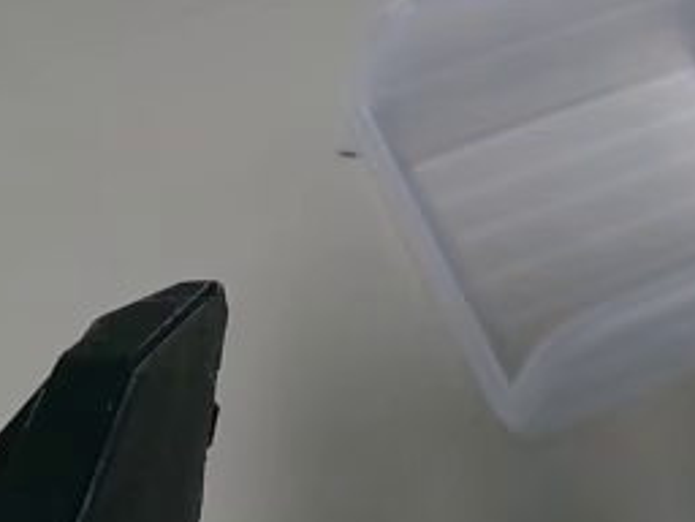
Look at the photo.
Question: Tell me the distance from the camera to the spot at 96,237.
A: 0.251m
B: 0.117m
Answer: A: 0.251m

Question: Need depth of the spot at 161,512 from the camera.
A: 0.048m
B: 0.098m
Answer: B: 0.098m

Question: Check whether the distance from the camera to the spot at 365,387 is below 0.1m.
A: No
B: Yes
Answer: A: No

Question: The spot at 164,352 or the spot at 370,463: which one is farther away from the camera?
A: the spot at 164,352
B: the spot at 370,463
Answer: B: the spot at 370,463

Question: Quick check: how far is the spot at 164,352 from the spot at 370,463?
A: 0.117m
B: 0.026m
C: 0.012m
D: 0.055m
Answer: A: 0.117m

